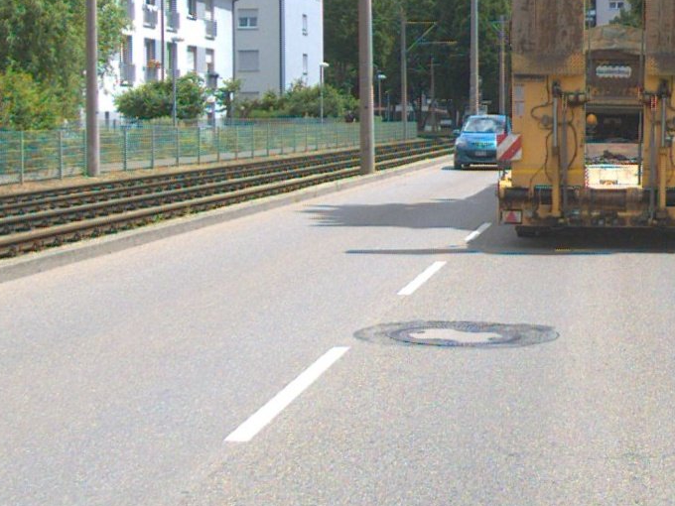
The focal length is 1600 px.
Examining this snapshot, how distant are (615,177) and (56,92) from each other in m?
28.2

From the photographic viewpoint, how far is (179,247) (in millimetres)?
18354

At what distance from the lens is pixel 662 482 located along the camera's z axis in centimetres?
658

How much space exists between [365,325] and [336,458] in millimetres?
4428

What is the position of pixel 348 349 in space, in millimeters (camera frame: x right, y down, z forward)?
(84, 591, 10540)

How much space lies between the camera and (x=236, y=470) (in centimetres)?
704

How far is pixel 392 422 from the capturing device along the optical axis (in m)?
8.06

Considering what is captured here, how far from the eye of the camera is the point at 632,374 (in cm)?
953

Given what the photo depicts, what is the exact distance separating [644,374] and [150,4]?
72345 millimetres

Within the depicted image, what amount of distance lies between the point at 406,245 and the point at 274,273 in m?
3.50

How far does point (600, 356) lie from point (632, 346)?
0.50 meters

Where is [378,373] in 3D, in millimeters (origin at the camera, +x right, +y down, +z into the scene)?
(248, 669, 9551)

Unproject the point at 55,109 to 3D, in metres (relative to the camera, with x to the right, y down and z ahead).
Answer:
(-7.40, -3.66, 43.98)

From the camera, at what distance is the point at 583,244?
61.5 ft

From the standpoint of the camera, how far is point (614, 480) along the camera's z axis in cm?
689

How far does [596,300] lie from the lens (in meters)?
13.1

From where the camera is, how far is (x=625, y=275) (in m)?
15.1
